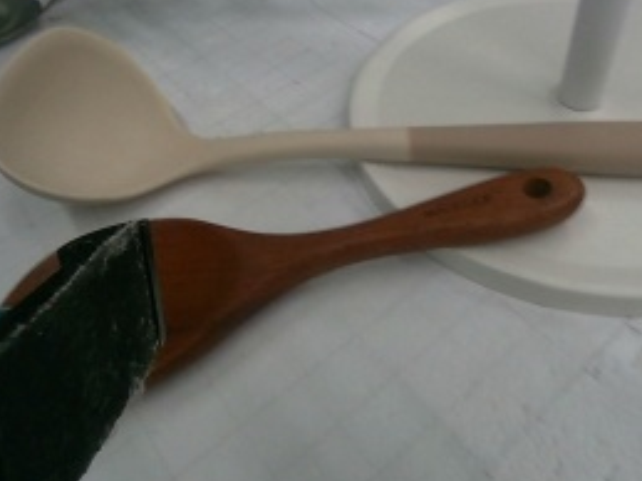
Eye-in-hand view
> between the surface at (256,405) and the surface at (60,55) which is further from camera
The surface at (60,55)
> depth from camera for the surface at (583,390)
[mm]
166 millimetres
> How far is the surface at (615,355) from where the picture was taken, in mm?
172 millimetres
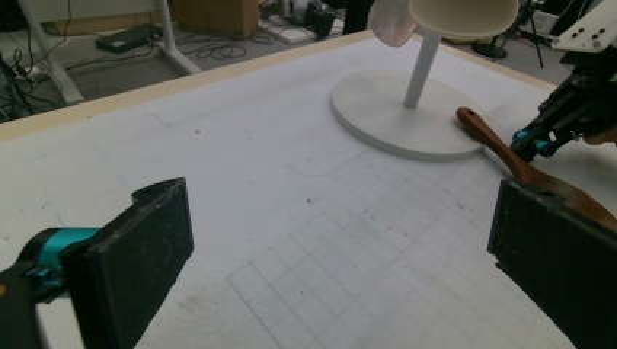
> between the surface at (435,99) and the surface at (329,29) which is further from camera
The surface at (329,29)
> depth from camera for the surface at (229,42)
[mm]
2160 millimetres
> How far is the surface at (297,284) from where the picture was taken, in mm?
228 millimetres
